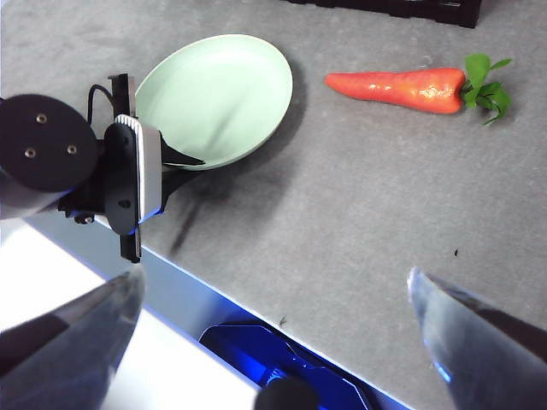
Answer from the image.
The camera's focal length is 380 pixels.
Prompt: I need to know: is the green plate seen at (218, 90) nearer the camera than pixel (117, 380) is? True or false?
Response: False.

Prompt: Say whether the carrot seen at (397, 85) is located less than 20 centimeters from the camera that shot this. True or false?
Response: False.

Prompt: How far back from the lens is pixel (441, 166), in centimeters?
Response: About 35.8 centimeters.

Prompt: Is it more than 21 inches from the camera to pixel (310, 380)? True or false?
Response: True.

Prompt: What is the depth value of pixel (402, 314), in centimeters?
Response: About 32.3 centimeters.

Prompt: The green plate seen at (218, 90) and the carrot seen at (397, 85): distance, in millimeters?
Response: About 217 millimeters.

